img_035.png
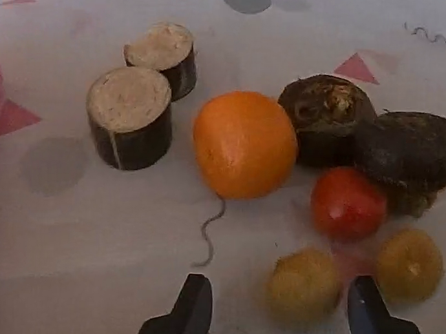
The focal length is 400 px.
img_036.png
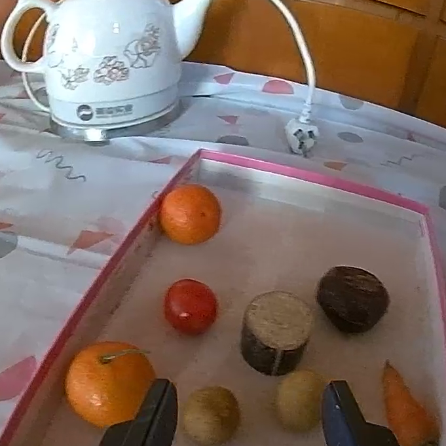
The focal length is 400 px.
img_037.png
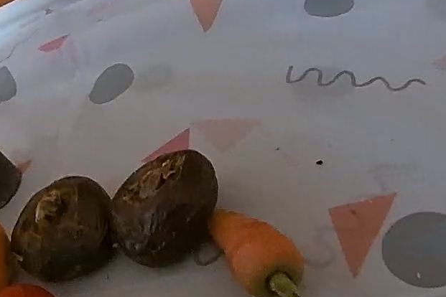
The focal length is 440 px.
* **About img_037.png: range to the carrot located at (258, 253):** 13.0 cm
